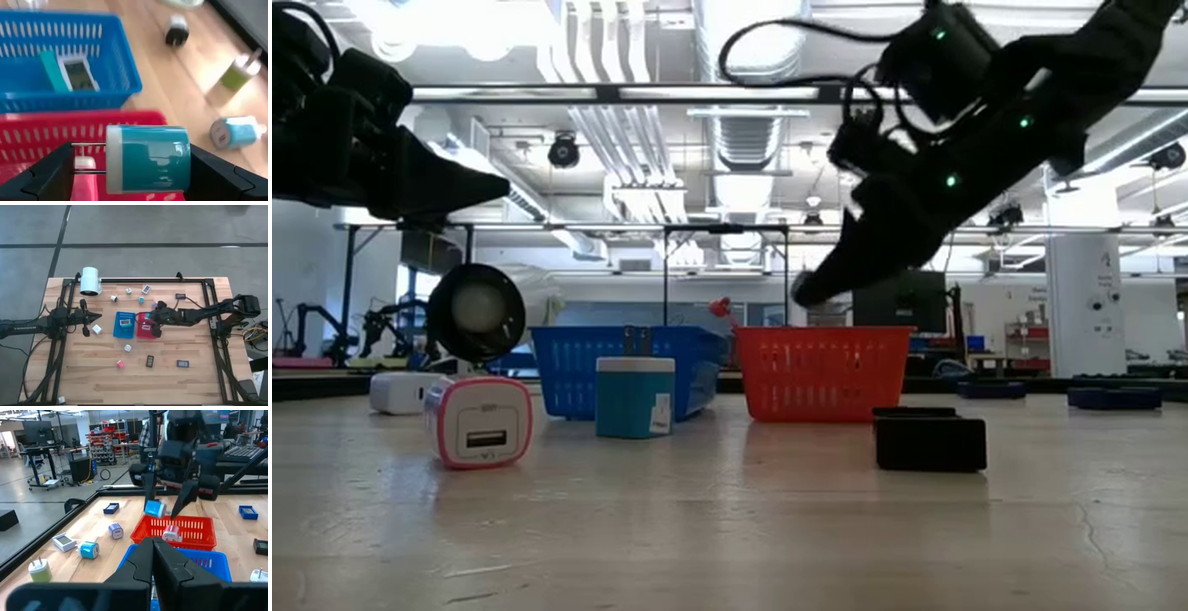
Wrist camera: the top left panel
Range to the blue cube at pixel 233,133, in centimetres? Around 21 centimetres
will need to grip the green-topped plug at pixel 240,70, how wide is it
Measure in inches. Around 1 inch
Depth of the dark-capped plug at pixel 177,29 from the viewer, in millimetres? Around 293 millimetres
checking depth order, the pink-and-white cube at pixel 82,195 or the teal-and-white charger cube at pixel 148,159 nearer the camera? The teal-and-white charger cube
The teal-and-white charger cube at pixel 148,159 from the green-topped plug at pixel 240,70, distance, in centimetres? Around 24 centimetres
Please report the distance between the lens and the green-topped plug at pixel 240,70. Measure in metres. Around 0.26 metres
